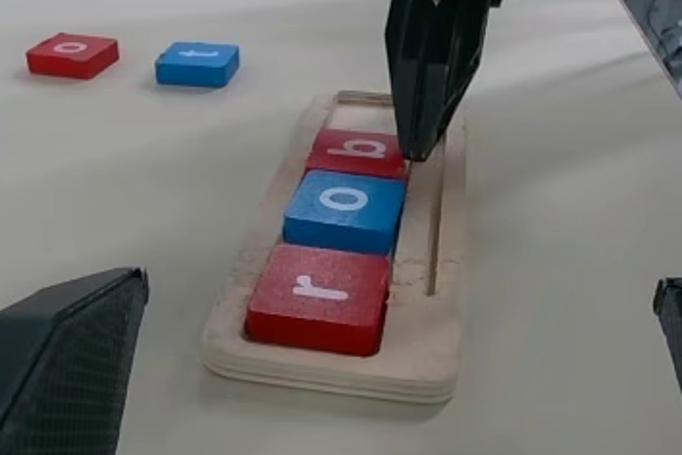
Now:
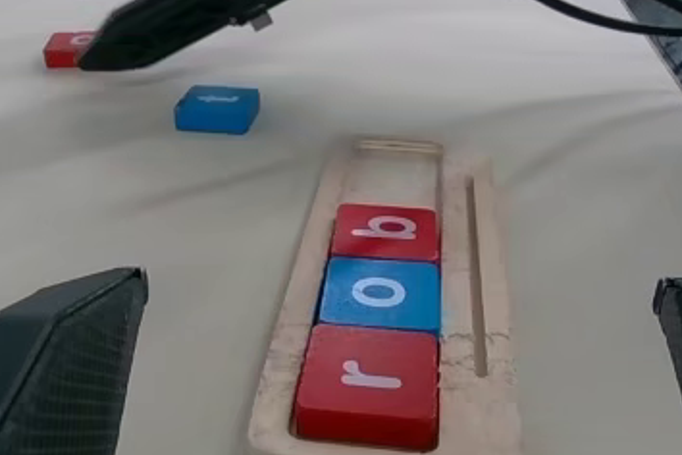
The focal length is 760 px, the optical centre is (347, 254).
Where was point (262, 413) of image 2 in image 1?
[218, 319]
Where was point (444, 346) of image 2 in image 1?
[396, 268]
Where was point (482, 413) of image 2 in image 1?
[425, 325]
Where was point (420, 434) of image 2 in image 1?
[363, 341]
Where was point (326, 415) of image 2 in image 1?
[275, 319]
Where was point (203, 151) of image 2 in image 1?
[182, 103]
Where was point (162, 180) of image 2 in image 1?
[142, 129]
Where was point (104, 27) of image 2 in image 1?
moved
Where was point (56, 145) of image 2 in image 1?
[41, 97]
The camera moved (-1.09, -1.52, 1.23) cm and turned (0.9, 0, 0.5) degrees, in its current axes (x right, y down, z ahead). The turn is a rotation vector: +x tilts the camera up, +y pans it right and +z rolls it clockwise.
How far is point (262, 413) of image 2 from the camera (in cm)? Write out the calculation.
Same point in image 1: (218, 319)
Lens distortion: small
With the camera's turn undone = (218, 319) rotated by (-0.9, 0, -0.5) degrees = (218, 332)
Disparity in y = 332 - 413 = -81 px
Pixels from centre = 332 - 254 = 78 px
Depth = (focal length * move down - pixels from centre * move ahead) / disparity = (760 * (-1.52) - 78 * 1.23) / (-81) = (-1155.2 - 95.94) / (-81) = -1251.14 / (-81) = 15.4 cm
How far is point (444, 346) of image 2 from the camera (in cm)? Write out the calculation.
Same point in image 1: (396, 268)
Lens distortion: small
With the camera's turn undone = (396, 268) rotated by (-0.9, 0, -0.5) degrees = (396, 280)
Disparity in y = 280 - 346 = -66 px
Pixels from centre = 280 - 254 = 26 px
Depth = (focal length * move down - pixels from centre * move ahead) / disparity = (760 * (-1.52) - 26 * 1.23) / (-66) = (-1155.2 - 31.98) / (-66) = -1187.18 / (-66) = 18.0 cm
